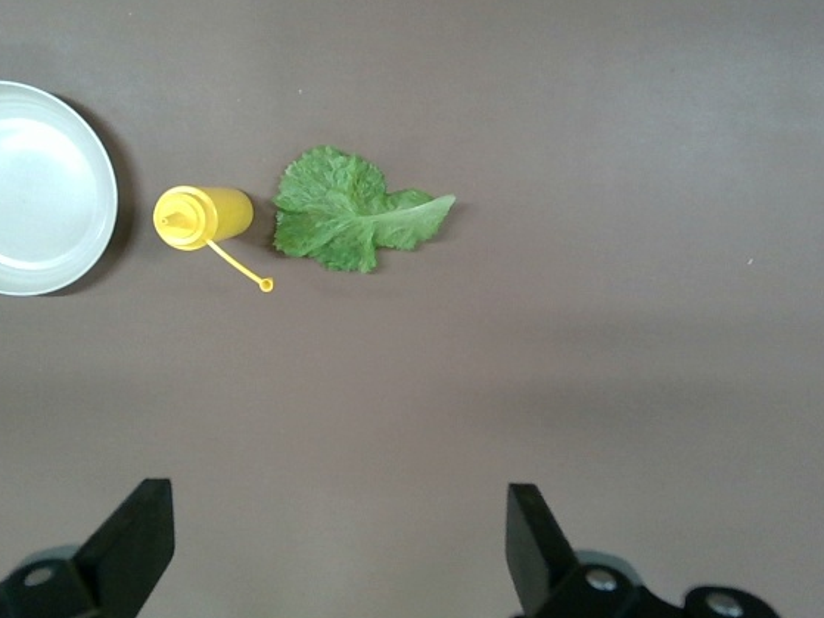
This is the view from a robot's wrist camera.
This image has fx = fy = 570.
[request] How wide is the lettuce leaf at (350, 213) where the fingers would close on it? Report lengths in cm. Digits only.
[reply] 10.6
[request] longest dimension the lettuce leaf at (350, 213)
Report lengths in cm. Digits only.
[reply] 14.9
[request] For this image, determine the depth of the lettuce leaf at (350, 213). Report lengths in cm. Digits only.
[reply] 53.8
